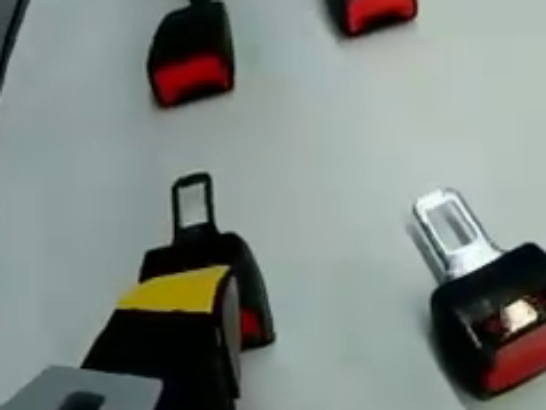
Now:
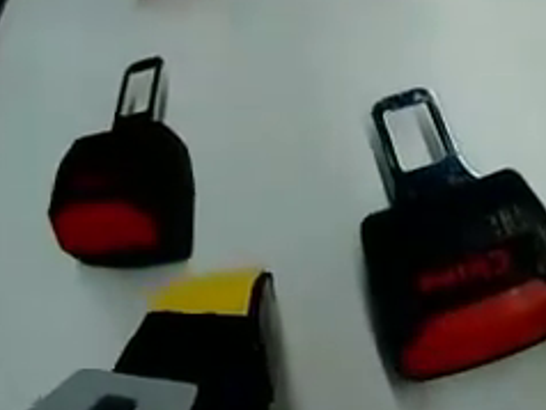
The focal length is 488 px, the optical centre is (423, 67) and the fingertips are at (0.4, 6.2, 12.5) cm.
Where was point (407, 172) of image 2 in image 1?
[450, 256]
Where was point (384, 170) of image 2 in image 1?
[429, 256]
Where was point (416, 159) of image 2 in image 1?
[455, 245]
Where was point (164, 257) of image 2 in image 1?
[254, 343]
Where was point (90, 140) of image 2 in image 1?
[168, 254]
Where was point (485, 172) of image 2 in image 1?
[510, 248]
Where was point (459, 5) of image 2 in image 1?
[458, 117]
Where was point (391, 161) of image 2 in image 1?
[435, 248]
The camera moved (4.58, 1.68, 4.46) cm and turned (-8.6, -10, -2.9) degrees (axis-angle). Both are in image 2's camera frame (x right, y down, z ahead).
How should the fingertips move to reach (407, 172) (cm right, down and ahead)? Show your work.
Same point in image 1: (450, 256)
Lens distortion: small
Without the rotation = (450, 256) rotated by (8.6, 10, 2.9) degrees = (526, 182)
Disparity in x = 526 − 407 = 119 px
Pixels from centre = 526 − 423 = 103 px
Depth = (focal length × move right − pixels from centre × move ahead) / disparity = (488 × 4.58 − 103 × 4.46) / 119 = (2235.04 − 459.38) / 119 = 1775.66 / 119 = 14.9 cm
Right of the camera = (x − centre x) × depth / focal length = (407 − 423) × 14.9 / 488 = -0.5 cm
Down from the camera = (y − centre y) × depth / focal length = (172 − 67) × 14.9 / 488 = 3.2 cm
From the fingertips = (right, down, depth) − fingertips = (-0.5, 3.2, 14.9) − (0.4, 6.2, 12.5) = (-0.9, -3.0, 2.4) cm
Would closing now pinch that exact spot? no
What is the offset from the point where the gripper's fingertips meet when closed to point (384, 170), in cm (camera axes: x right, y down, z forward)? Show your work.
Same point in image 1: (429, 256)
Lens distortion: small
Without the rotation = (429, 256) rotated by (8.6, 10, 2.9) degrees = (506, 180)
Disparity in x = 506 − 384 = 122 px
Pixels from centre = 506 − 423 = 83 px
Depth = (focal length × move right − pixels from centre × move ahead) / disparity = (488 × 4.58 − 83 × 4.46) / 122 = (2235.04 − 370.18) / 122 = 1864.86 / 122 = 15.3 cm
Right of the camera = (x − centre x) × depth / focal length = (384 − 423) × 15.3 / 488 = -1.2 cm
Down from the camera = (y − centre y) × depth / focal length = (170 − 67) × 15.3 / 488 = 3.2 cm
From the fingertips = (right, down, depth) − fingertips = (-1.2, 3.2, 15.3) − (0.4, 6.2, 12.5) = (-1.6, -3.0, 2.8) cm
Would closing now pinch that exact spot? no
